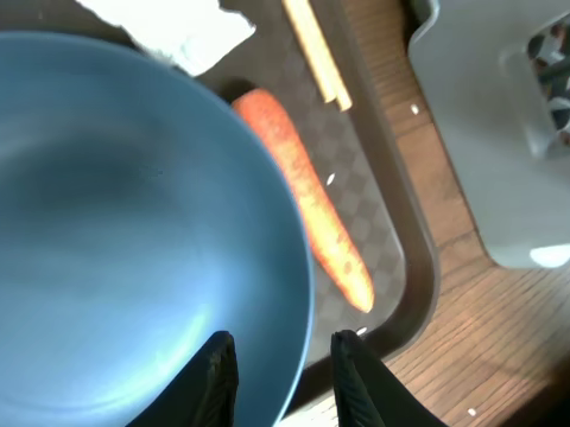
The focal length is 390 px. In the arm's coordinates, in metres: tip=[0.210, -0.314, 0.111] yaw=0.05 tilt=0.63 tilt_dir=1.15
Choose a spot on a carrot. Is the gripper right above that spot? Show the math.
Carrot: at (259, 108)
Going straight down, the gripper lands at: (214, 297)
Offset right in the picture ≈ 0.016 m
Offset up in the picture ≈ 0.094 m
Picture right, in the arm's axes = (cos(yaw), sin(yaw)) = (cos(0.05), sin(0.05)) = (0.999, 0.050)
Picture up, in the arm's axes = (-sin(yaw), cos(yaw)) = (-0.050, 0.999)
Move = offset right · picture right + offset up · picture up = 0.016 · (0.999, 0.050) + 0.094 · (-0.050, 0.999) = (0.011, 0.095) m
Target = tip + move = (0.210, -0.314) + (0.011, 0.095) = (0.221, -0.219) m
Length of the move = √(0.011² + 0.095²) = 0.096 m
Lined up (within 0.02 m)? 0.096 ≥ 0.02, so no
